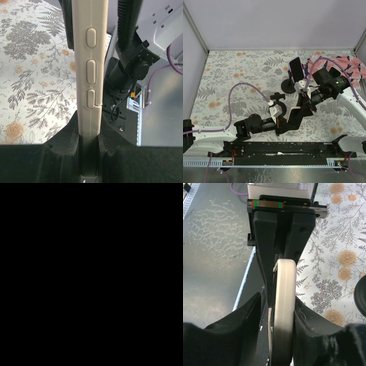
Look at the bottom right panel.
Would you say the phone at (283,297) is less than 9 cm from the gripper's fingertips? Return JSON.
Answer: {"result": true}
